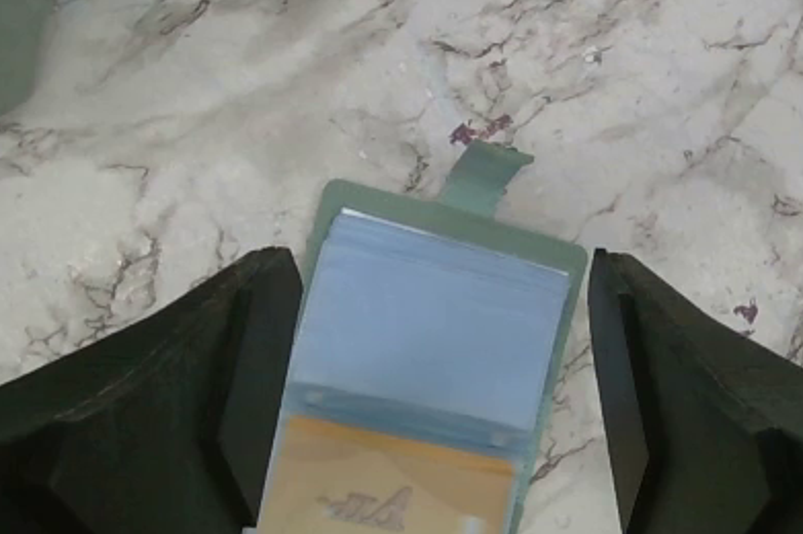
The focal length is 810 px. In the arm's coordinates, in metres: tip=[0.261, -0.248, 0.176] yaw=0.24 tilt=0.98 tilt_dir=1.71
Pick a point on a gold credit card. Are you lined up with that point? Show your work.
Gold credit card: at (380, 514)
Going straight down, the gripper lands at: (399, 261)
Gap right in the picture ~ -0.007 m
Gap up in the picture ~ -0.091 m
Picture right, in the arm's axes = (cos(yaw), sin(yaw)) = (cos(0.24), sin(0.24)) = (0.971, 0.238)
Picture up, in the arm's axes = (-sin(yaw), cos(yaw)) = (-0.238, 0.971)
Move = gap right * picture right + gap up * picture up = -0.007 * (0.971, 0.238) + (-0.091) * (-0.238, 0.971) = (0.015, -0.090) m
Goal = tip + move = (0.261, -0.248) + (0.015, -0.090) = (0.276, -0.338) m
Distance to move = sqrt(0.015**2 + (-0.090)**2) = 0.091 m
Lined up (within 0.02 m)? 0.091 >= 0.02, so no
